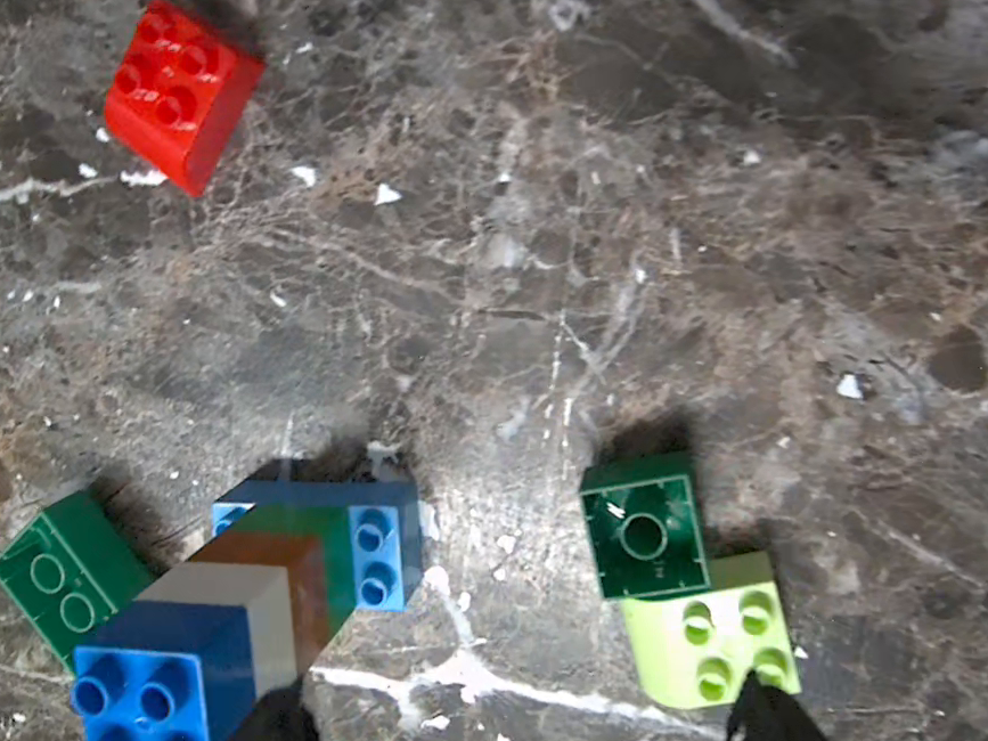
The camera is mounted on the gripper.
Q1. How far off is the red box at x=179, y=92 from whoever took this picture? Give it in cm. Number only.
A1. 23.1

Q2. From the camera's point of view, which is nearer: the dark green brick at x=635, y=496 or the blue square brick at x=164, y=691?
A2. blue square brick

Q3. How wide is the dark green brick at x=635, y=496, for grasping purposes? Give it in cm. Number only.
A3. 3.1

